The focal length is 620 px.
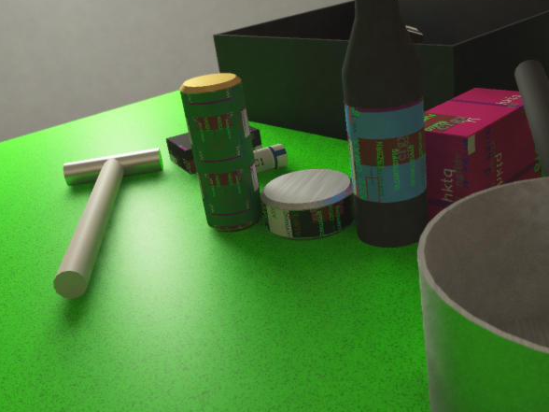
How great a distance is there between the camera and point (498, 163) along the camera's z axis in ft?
1.663

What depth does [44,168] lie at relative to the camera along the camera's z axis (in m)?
0.816

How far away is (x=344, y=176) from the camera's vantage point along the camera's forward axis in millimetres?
551

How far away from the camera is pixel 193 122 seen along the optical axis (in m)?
0.521

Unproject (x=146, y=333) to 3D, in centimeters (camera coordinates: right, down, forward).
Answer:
(-8.9, 8.8, 43.2)

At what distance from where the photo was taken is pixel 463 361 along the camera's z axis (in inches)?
9.80

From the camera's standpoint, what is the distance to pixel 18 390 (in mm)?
395

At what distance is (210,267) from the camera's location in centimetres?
50.5

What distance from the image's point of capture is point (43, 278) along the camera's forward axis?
20.85 inches

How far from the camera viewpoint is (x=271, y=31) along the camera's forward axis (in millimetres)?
938

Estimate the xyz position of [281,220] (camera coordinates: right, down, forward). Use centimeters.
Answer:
(0.6, 1.2, 52.0)

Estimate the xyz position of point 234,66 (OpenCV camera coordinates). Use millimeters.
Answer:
(-55, -195, 867)
